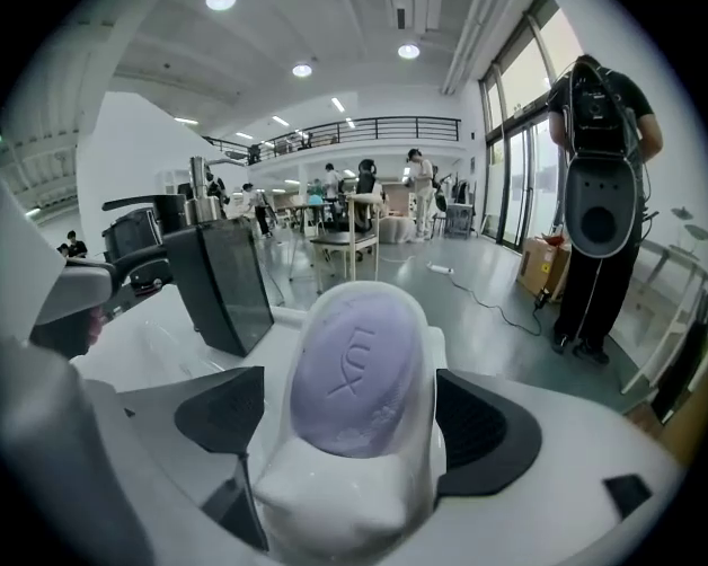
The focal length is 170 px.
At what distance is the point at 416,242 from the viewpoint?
2827mm

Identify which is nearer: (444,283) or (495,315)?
(495,315)

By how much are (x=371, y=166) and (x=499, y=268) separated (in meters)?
1.94

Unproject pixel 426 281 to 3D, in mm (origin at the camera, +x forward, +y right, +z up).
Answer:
(1443, 645, 16)

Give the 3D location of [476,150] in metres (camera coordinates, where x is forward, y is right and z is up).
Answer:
(3.120, 3.098, 3.355)

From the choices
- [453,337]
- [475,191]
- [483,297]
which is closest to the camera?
[453,337]

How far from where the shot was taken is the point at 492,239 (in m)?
3.34

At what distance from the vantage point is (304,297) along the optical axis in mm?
1247

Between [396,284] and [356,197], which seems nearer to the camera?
[356,197]

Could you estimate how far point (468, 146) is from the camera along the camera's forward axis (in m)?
3.42

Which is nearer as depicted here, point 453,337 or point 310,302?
point 453,337

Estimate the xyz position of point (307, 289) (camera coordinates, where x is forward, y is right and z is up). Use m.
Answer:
(1.359, -0.384, -0.050)

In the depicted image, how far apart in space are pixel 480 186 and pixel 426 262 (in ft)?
11.33

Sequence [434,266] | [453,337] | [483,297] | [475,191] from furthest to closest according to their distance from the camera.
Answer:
1. [475,191]
2. [434,266]
3. [483,297]
4. [453,337]

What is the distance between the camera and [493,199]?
10.390ft

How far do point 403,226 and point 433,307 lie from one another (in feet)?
6.15

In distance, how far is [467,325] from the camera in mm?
901

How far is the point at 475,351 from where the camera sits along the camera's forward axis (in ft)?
2.37

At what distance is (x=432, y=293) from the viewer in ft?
4.09

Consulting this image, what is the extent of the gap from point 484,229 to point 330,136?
5342 millimetres

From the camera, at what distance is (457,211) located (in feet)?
11.01

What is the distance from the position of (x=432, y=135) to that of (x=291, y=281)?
5.74m

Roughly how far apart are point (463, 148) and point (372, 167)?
14.442ft
